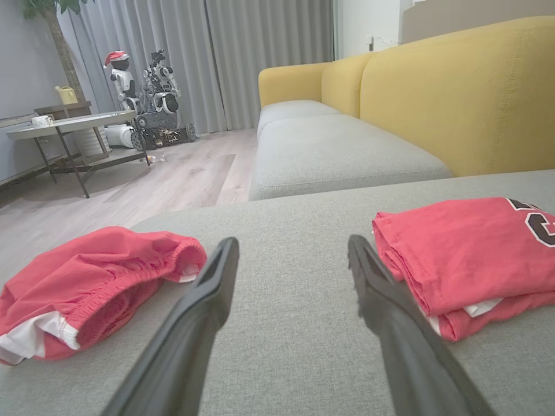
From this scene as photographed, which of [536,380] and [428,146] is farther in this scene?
[428,146]

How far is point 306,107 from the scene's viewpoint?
7.137 feet

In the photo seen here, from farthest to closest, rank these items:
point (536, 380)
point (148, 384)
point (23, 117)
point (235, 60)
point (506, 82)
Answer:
point (235, 60), point (23, 117), point (506, 82), point (536, 380), point (148, 384)

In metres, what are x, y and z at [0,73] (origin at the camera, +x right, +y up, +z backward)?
(-2.216, 1.082, -2.278)

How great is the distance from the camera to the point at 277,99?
2.86 metres

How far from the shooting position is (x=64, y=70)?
113.61 inches

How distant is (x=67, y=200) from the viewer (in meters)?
1.83

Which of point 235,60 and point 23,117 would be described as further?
point 235,60

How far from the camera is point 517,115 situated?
0.63m

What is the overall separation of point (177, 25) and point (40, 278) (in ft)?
12.55

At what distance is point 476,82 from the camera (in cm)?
69.0

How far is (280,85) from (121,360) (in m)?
2.88

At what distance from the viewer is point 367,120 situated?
153.3 centimetres

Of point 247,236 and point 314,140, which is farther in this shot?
point 314,140

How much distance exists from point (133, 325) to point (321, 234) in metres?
0.25

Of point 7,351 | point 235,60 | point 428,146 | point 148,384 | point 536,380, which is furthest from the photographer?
point 235,60

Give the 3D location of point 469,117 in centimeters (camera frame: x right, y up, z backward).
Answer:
(50.7, 24.0, -72.3)

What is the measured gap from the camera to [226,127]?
376.9cm

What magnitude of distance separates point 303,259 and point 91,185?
2.27 meters

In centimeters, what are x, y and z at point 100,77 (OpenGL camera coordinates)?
(-211.4, 156.5, -347.4)

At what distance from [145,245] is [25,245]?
4.818 feet

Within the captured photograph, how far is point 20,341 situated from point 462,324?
37.6 cm

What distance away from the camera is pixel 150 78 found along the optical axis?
3.21 metres
